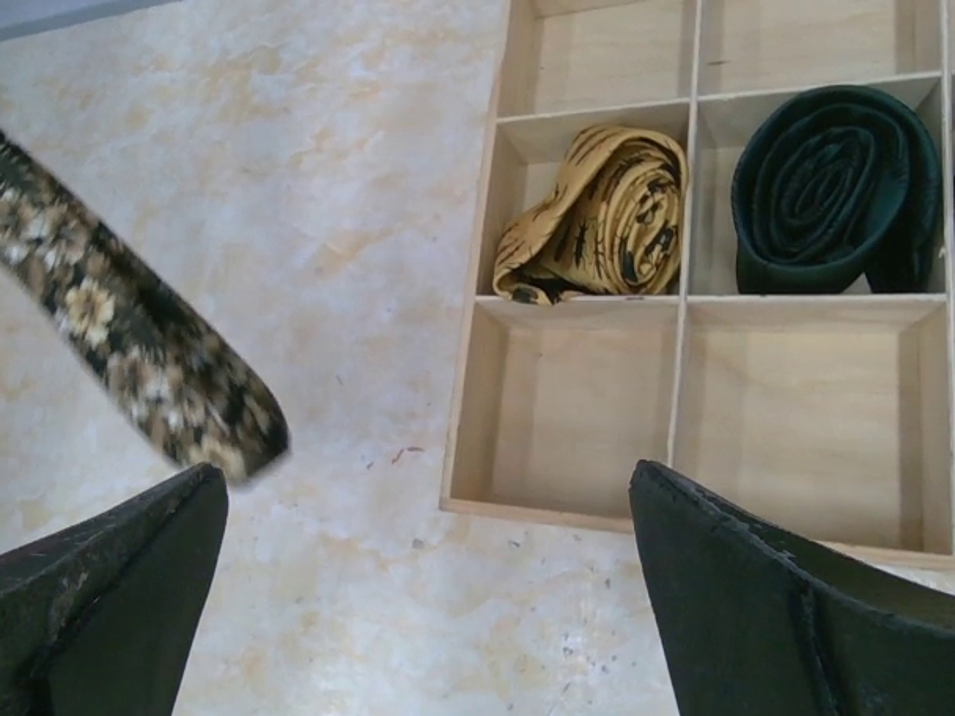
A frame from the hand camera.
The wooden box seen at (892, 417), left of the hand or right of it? right
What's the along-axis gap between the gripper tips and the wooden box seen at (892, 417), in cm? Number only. 11.4
